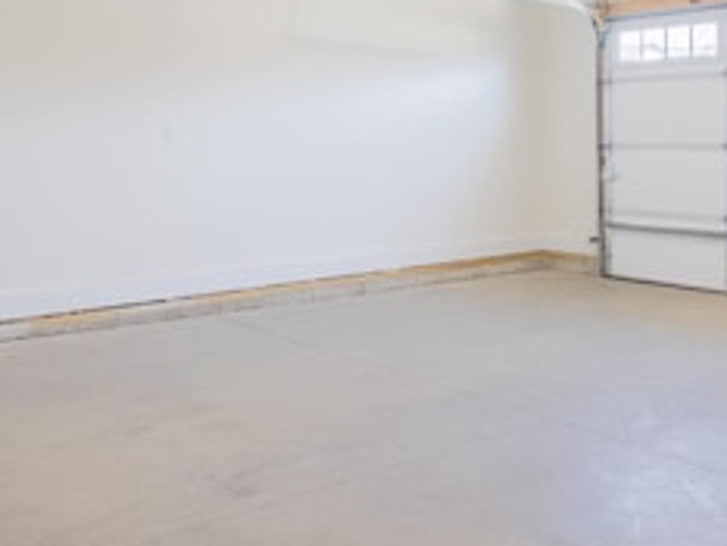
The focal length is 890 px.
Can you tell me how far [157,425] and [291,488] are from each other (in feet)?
3.26

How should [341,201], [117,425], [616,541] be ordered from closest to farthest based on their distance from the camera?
1. [616,541]
2. [117,425]
3. [341,201]

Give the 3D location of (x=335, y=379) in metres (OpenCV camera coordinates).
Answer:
(-0.10, 0.50, 4.66)

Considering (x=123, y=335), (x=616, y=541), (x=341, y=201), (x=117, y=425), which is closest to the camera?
(x=616, y=541)

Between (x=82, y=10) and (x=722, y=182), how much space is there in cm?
466

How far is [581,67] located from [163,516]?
581cm

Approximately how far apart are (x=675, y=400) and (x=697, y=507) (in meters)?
1.19

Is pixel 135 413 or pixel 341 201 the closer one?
pixel 135 413

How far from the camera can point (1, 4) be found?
18.4 feet

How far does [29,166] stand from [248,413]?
255 centimetres

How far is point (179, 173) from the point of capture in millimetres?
6335

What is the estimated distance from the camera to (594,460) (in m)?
3.36

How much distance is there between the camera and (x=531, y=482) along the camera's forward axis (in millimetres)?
3198

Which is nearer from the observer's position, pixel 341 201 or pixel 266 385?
pixel 266 385

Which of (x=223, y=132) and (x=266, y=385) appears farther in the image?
(x=223, y=132)

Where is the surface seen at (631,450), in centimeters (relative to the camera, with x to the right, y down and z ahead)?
(104, 67, 342)

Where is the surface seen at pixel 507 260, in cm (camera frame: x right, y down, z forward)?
(131, -12, 798)

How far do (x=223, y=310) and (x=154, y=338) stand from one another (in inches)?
30.6

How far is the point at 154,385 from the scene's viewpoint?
473cm

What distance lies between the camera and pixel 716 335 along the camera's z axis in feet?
17.3

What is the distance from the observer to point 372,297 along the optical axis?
694 centimetres

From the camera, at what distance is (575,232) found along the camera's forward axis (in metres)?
7.96

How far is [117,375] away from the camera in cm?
494
